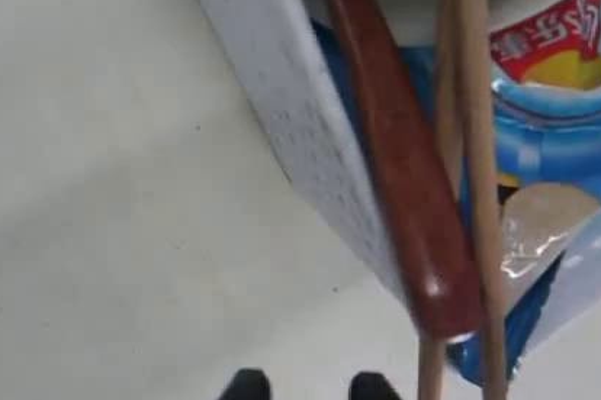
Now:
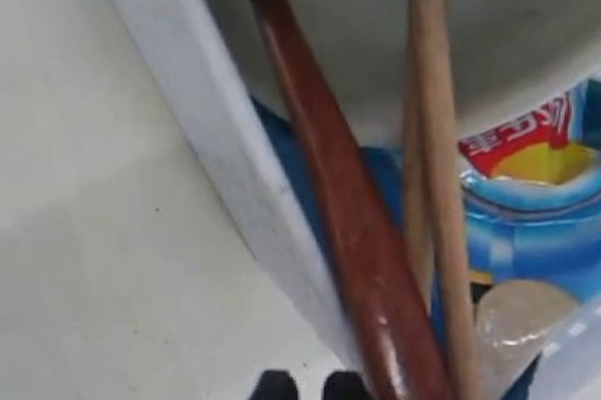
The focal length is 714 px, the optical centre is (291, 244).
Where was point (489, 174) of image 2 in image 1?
[519, 80]
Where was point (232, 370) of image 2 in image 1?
[264, 290]
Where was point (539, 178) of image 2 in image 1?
[568, 85]
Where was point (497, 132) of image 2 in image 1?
[528, 40]
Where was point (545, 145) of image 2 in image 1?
[575, 53]
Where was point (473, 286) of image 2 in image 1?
[500, 187]
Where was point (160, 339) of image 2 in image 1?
[196, 255]
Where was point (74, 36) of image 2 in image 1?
out of view
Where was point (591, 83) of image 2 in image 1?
out of view
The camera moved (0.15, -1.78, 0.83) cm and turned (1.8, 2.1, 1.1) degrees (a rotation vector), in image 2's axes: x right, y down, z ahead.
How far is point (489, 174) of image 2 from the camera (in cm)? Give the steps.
Match in image 1: (519, 80)
Lens distortion: small
Corrected for the turn = (519, 80) rotated by (-1.8, -2.1, -1.1) degrees = (486, 101)
Disparity in y = 101 − 174 = -73 px
Pixels from centre = 101 − 244 = -143 px
Depth = (focal length × move down − pixels from centre × move ahead) / disparity = (714 × (-1.78) − (-143) × 0.83) / (-73) = (-1270.92 − (-118.69)) / (-73) = -1152.23 / (-73) = 15.8 cm
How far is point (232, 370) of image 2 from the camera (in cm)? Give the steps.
Match in image 1: (264, 290)
Lens distortion: small
Corrected for the turn = (264, 290) rotated by (-1.8, -2.1, -1.1) degrees = (239, 313)
Disparity in y = 313 − 370 = -57 px
Pixels from centre = 313 − 244 = 69 px
Depth = (focal length × move down − pixels from centre × move ahead) / disparity = (714 × (-1.78) − 69 × 0.83) / (-57) = (-1270.92 − 57.27) / (-57) = -1328.19 / (-57) = 23.3 cm
